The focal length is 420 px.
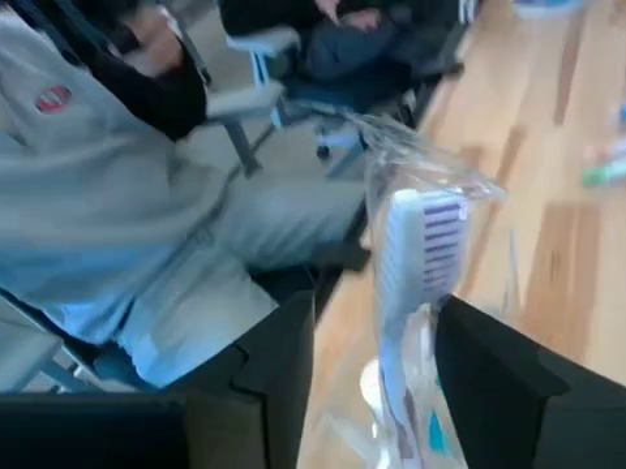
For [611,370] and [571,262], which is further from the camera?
[571,262]

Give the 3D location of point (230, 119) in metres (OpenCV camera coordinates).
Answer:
(-0.170, -0.238, 0.883)

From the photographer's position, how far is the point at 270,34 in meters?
1.199

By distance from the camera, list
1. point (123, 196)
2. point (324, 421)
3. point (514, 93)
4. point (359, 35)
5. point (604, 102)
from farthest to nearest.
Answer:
point (359, 35), point (123, 196), point (514, 93), point (604, 102), point (324, 421)

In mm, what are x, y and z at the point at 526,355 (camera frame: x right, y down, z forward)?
(35, 20, 68)

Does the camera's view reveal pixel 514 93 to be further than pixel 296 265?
No

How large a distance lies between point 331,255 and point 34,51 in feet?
2.042

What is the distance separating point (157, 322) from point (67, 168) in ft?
0.899

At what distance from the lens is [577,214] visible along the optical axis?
307 millimetres

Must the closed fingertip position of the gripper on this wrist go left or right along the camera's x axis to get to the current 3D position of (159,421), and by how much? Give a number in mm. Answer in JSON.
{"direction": "left", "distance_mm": 29}

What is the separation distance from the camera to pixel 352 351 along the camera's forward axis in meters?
0.302

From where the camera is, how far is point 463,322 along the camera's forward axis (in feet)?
0.273

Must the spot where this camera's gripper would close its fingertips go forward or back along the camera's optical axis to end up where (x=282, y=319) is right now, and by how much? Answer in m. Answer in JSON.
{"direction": "back", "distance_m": 0.021}

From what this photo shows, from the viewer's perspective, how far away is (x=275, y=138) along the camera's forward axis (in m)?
2.394

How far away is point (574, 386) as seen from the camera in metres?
0.058

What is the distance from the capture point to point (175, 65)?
592 mm

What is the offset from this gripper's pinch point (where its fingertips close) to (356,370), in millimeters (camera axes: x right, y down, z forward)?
(14, 75, 181)

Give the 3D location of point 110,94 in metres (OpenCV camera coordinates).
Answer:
(-0.337, -0.234, 0.720)

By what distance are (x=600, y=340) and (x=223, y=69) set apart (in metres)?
3.548

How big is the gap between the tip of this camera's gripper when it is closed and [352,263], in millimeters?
245

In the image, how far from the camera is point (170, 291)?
704mm

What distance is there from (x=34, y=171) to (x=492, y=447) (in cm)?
73.3

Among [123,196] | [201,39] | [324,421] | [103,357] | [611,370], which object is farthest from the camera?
[201,39]

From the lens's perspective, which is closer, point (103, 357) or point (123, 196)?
point (123, 196)

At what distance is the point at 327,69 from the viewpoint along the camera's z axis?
4.528 feet

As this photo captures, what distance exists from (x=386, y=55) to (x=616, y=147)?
1.095 meters

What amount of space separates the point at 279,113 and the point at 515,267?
133.3cm
